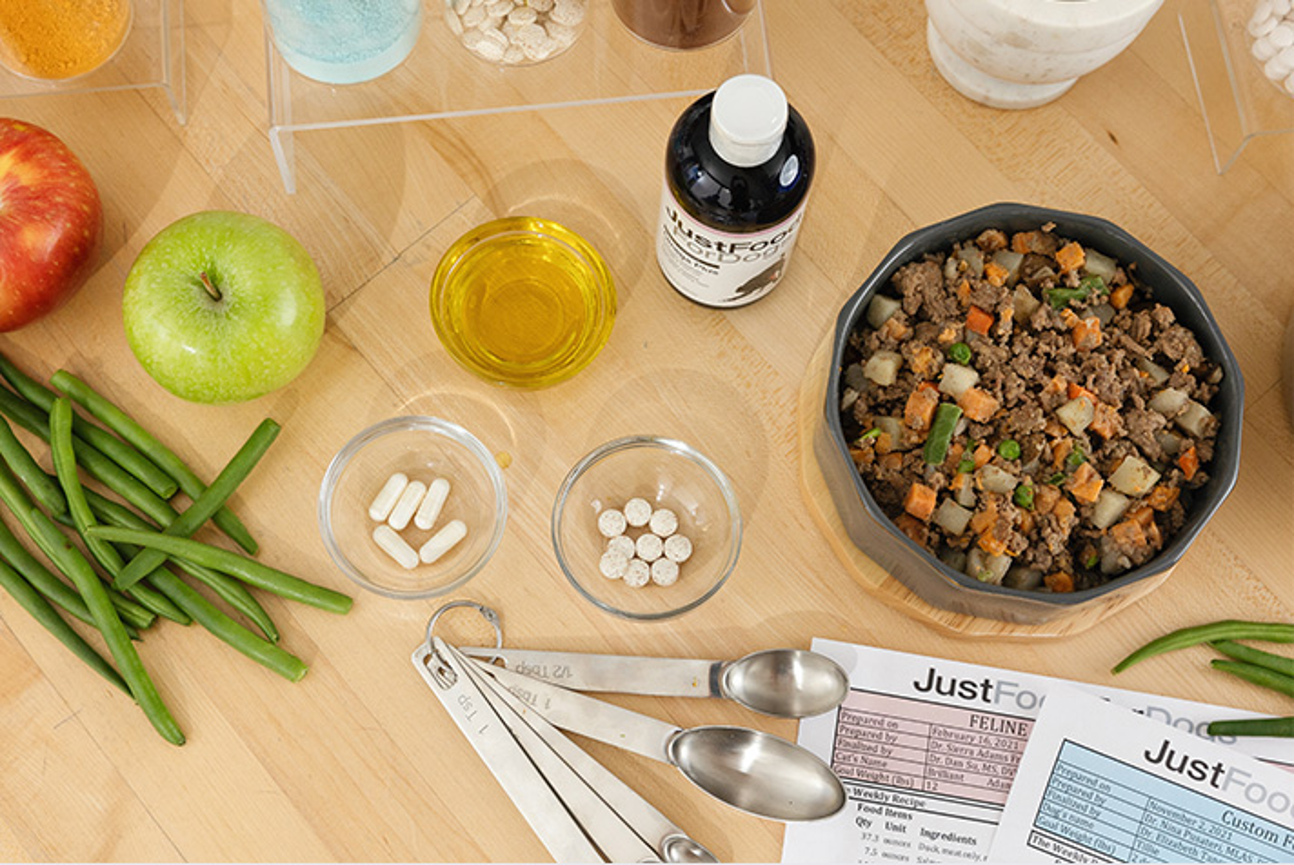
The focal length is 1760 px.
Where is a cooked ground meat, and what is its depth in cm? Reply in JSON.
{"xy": [1029, 411], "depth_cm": 63.6}
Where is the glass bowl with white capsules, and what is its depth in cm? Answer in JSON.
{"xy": [413, 507], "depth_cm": 68.4}
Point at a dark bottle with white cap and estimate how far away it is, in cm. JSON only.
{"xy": [733, 193], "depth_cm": 60.6}
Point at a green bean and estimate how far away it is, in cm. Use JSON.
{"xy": [233, 567], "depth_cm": 66.1}
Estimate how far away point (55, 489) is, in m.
0.671
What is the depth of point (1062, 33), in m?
0.637
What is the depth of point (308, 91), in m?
0.688
